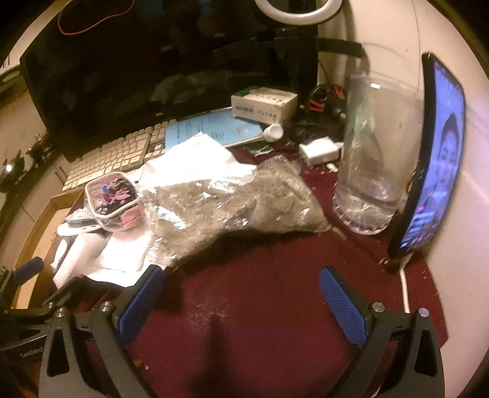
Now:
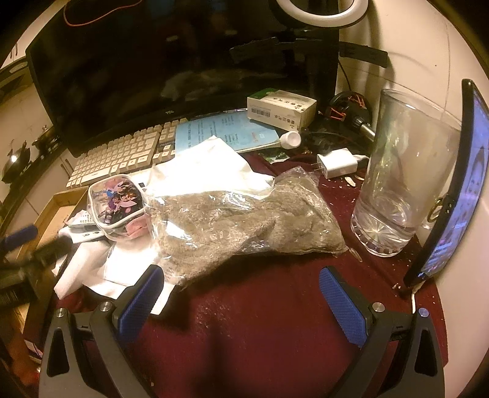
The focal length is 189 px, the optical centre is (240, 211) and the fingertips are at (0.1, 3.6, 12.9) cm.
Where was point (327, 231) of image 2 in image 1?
[307, 211]
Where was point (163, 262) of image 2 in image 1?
[155, 245]
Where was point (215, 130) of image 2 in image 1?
[202, 128]
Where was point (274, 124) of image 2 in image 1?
[257, 119]
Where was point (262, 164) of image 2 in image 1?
[247, 156]
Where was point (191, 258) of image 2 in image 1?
[180, 240]
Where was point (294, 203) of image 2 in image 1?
[274, 186]
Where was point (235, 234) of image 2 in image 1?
[219, 214]
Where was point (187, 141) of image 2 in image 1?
[176, 140]
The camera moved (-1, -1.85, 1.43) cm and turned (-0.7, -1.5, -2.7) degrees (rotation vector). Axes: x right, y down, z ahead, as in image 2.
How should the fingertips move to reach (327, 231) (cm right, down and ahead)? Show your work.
In image 1: (307, 211)
Lens distortion: too large to triangulate
Depth ≈ 16.7 cm
Right of the camera ≈ 8.3 cm
Down from the camera ≈ 2.0 cm
Offset = (right, down, depth) - fingertips = (8.3, 2.0, 16.7) - (0.1, 3.6, 12.9) = (8.2, -1.6, 3.8) cm
Would closing now pinch that exact spot? no
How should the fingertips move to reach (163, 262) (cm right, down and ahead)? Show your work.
In image 1: (155, 245)
Lens distortion: small
Corrected for the turn = (155, 245) rotated by (0.7, 1.5, 2.7) degrees = (160, 238)
Shift in y = 238 - 262 = -24 px
Pixels from centre = 238 - 211 = 27 px
Depth = (focal length · move down - pixels from centre · move ahead) / shift = (189 · (-1.85) - 27 · 1.43) / (-24) = (-349.65 - 38.61) / (-24) = -388.26 / (-24) = 16.2 cm
Right of the camera ≈ -7.3 cm
Down from the camera ≈ 4.8 cm
Offset = (right, down, depth) - fingertips = (-7.3, 4.8, 16.2) - (0.1, 3.6, 12.9) = (-7.4, 1.2, 3.3) cm
Would closing now pinch that exact spot? no
